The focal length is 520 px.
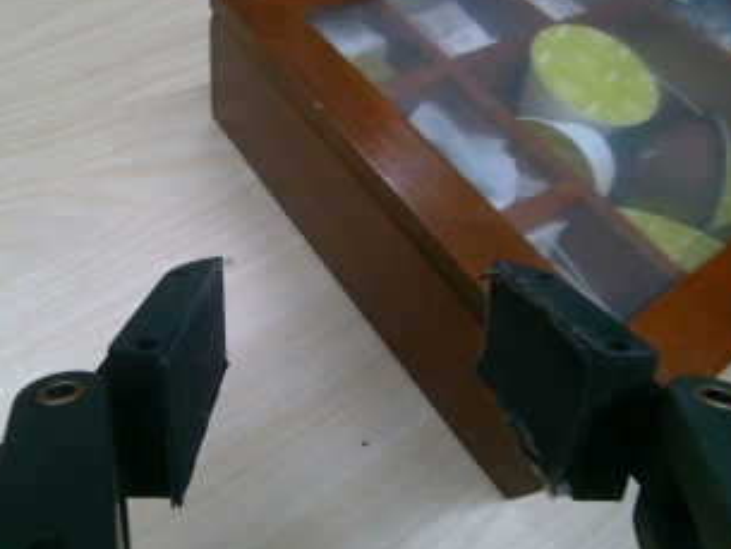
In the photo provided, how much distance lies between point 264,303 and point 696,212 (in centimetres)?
14.9

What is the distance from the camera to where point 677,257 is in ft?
0.551

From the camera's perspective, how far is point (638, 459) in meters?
0.075

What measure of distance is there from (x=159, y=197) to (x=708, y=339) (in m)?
0.184

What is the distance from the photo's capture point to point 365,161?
0.153 m

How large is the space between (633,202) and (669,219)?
1.2 cm

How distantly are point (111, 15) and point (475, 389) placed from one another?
0.250 metres

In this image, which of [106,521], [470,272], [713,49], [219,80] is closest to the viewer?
[106,521]

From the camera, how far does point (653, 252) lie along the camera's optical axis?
0.168m

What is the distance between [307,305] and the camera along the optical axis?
0.189 meters

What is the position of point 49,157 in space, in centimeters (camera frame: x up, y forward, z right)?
(4.8, 19.8, -12.8)

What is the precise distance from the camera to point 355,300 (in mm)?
191

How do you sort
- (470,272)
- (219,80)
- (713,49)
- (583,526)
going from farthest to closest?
(713,49)
(219,80)
(583,526)
(470,272)

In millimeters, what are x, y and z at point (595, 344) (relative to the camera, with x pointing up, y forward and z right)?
(-10, 75, 32)

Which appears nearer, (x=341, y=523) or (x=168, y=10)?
(x=341, y=523)

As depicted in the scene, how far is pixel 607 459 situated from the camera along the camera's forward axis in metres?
0.077

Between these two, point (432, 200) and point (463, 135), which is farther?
point (463, 135)

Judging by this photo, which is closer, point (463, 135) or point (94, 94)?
point (463, 135)

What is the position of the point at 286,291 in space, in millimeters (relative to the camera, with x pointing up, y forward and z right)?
(-6, 190, -29)

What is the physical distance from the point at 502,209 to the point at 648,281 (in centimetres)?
4.6

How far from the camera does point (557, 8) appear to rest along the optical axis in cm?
23.7

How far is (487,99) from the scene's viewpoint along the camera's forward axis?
192 millimetres

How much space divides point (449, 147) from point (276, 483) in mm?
119
